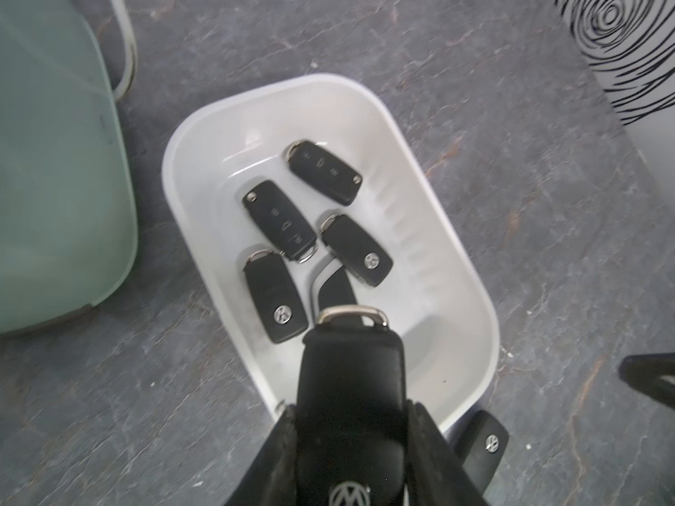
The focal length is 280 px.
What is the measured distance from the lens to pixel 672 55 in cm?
35.8

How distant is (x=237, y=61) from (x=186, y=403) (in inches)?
11.03

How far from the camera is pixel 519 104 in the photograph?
1.132 feet

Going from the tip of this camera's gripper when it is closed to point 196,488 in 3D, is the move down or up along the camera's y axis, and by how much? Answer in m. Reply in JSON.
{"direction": "down", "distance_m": 0.102}

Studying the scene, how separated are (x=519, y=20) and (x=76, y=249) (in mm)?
538

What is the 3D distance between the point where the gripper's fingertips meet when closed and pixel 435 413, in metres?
0.12

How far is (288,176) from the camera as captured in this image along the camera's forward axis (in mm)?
256

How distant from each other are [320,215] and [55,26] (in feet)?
0.64

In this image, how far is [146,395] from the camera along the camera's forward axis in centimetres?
20.6

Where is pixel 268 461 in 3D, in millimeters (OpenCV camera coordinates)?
(-16, 47, 68)

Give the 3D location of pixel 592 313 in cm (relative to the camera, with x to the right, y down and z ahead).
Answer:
(28.8, 6.3, 30.4)

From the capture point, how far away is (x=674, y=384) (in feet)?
0.45

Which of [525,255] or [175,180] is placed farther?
[525,255]

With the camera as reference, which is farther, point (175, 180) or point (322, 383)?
point (175, 180)

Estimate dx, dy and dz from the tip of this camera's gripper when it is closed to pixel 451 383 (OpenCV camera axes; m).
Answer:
(0.081, 0.040, 0.112)

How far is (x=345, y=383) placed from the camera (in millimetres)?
81

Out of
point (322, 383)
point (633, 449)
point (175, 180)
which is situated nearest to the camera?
point (322, 383)

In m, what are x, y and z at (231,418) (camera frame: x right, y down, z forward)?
(-0.078, 0.115, 0.213)

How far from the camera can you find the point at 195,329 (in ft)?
0.72

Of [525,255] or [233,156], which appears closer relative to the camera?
[233,156]

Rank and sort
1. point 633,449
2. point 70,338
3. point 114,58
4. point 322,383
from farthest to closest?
point 633,449 > point 114,58 > point 70,338 > point 322,383

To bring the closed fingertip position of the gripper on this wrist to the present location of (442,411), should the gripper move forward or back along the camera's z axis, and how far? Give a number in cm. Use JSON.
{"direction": "forward", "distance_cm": 9.3}

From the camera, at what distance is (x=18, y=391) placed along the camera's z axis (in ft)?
0.63

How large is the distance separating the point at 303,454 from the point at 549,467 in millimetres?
308

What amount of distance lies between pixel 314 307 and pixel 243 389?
7.8 cm

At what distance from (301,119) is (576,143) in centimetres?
35.9

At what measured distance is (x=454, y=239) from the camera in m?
0.21
